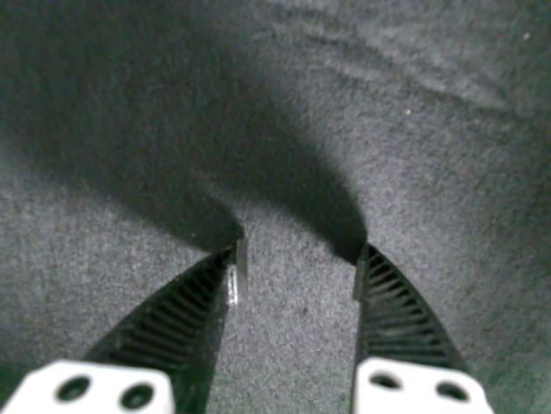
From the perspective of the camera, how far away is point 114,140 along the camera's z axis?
110 mm

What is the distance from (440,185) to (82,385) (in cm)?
10.3

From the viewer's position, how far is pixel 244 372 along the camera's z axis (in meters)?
0.141

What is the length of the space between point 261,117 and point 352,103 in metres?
0.025

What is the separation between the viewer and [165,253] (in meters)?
0.123

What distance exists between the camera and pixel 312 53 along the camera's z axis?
10.2 centimetres

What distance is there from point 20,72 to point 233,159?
0.199 feet

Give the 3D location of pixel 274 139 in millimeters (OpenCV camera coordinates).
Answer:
(0, -19, 110)

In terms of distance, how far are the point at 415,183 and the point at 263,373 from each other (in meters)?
0.085

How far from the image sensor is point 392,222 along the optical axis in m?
0.120

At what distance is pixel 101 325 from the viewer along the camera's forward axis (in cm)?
13.3

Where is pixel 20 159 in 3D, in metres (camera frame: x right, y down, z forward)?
(-0.073, -0.014, 0.112)

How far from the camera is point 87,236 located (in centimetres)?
12.1

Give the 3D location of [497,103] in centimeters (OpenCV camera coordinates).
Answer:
(6.1, -2.8, 10.7)

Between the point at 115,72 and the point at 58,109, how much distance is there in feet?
0.065

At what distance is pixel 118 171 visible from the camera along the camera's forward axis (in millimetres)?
114

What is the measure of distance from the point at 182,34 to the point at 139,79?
1.7 centimetres

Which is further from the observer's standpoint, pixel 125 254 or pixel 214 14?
pixel 125 254

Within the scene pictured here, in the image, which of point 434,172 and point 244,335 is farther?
point 244,335

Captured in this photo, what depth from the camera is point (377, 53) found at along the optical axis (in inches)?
4.04

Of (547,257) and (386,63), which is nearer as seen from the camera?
(386,63)
